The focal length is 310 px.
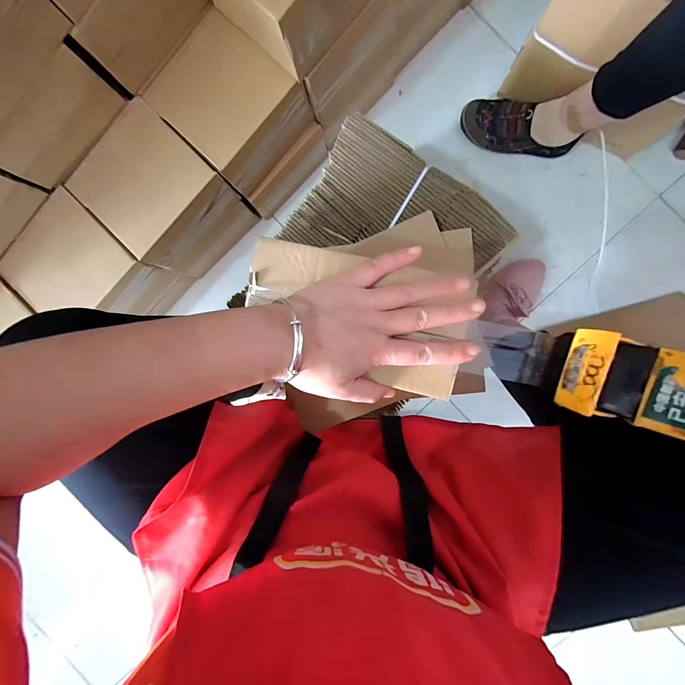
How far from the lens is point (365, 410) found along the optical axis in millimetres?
476

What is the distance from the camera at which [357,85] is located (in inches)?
22.63

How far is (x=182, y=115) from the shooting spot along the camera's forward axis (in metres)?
0.534

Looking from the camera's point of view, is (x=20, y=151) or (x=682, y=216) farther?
(x=682, y=216)

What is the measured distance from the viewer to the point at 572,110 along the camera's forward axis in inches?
20.55

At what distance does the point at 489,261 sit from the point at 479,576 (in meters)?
0.383

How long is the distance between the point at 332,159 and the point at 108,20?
34.8 centimetres

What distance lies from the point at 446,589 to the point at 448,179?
47.9cm

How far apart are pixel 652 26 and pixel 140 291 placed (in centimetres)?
84.5

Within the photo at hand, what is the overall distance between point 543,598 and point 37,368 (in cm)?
44.2

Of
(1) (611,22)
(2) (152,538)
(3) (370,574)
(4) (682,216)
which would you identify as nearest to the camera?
(3) (370,574)

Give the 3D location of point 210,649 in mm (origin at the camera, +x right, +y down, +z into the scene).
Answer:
(-63, 148, 149)

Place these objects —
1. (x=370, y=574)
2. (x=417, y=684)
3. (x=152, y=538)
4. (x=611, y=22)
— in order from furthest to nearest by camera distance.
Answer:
(x=611, y=22), (x=152, y=538), (x=370, y=574), (x=417, y=684)

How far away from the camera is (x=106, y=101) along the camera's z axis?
19.21 inches

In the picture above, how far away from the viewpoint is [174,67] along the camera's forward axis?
505 millimetres

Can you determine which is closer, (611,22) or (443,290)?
(443,290)

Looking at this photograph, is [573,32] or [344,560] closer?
[344,560]

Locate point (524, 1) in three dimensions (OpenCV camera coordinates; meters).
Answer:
(0.378, -0.707, 0.643)

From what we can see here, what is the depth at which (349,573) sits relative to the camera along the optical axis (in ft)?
0.683

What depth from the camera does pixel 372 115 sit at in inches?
26.65

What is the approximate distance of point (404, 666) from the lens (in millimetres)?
152

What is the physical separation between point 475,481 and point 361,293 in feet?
0.858

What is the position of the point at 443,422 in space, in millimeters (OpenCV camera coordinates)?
(153, 121, 469)
